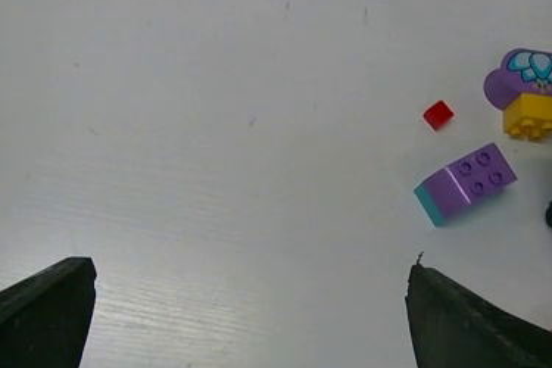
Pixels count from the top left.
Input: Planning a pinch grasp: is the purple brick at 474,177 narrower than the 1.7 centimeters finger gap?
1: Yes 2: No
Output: 2
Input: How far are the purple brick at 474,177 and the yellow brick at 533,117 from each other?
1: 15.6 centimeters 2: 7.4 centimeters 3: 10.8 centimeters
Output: 2
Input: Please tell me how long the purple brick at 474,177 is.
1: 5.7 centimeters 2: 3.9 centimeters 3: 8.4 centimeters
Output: 1
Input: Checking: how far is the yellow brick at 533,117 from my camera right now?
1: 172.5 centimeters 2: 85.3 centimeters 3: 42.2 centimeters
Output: 3
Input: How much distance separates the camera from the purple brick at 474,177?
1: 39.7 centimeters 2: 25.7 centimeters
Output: 1
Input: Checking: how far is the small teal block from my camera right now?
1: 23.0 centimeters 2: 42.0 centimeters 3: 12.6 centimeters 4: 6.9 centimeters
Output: 2
